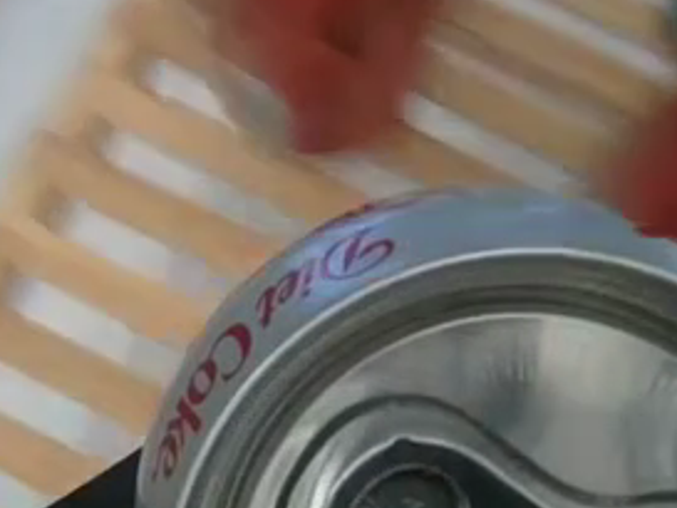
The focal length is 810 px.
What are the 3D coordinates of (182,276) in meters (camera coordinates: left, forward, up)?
(0.046, 0.239, -0.007)

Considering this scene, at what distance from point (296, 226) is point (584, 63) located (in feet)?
0.361

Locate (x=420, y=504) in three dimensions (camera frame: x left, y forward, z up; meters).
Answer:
(-0.007, 0.071, -0.023)

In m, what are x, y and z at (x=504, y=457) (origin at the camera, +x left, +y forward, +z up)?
(-0.015, 0.071, -0.018)

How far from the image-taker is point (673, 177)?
0.581 feet

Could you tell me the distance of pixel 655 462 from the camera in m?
0.070

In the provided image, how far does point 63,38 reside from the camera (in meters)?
0.437

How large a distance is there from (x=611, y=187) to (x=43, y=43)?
13.12 inches

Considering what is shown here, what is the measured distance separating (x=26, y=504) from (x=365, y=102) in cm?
14.3

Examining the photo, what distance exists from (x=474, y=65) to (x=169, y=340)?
0.132 metres

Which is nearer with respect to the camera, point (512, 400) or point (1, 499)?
point (512, 400)

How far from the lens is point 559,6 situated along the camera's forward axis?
280 mm

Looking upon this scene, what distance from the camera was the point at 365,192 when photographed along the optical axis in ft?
0.827

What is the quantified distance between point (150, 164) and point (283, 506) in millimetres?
193

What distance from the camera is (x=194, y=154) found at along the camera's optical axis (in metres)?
0.250

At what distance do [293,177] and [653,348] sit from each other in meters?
0.189

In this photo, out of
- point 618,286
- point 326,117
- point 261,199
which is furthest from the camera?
point 261,199

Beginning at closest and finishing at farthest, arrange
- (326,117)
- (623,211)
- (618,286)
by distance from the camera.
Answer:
(618,286), (623,211), (326,117)

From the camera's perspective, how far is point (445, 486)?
7.1 centimetres

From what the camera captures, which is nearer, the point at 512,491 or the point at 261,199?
the point at 512,491

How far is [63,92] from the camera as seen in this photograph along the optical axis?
253 mm

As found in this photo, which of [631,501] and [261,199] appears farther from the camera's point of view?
[261,199]

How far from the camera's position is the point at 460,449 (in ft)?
0.233
